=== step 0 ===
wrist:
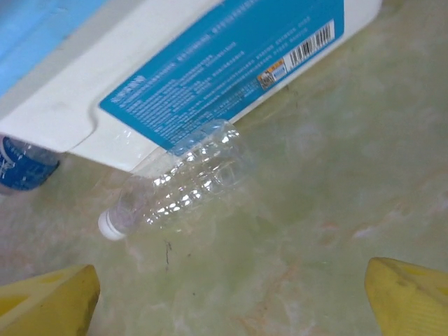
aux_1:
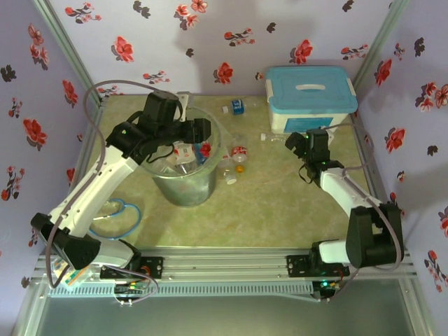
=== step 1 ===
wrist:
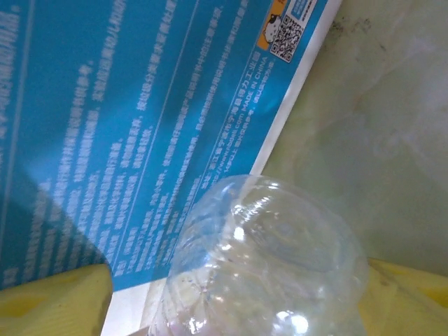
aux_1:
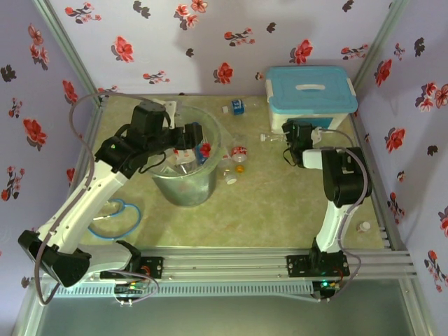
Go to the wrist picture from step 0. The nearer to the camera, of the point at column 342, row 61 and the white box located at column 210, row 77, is the white box located at column 210, row 77.
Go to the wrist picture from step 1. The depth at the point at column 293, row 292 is 94 millimeters.
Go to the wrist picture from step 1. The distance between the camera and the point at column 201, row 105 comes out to 85 millimeters.
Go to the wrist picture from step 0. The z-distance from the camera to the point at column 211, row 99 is 218 millimeters.
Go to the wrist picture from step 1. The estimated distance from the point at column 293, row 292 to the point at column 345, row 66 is 88 millimeters.
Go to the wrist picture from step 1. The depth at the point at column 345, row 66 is 108 millimeters.
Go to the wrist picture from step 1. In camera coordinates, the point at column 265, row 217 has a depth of 103 millimeters.
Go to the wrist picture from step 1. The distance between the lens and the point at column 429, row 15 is 88 millimeters.
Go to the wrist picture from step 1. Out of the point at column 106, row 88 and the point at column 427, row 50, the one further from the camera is the point at column 427, row 50.
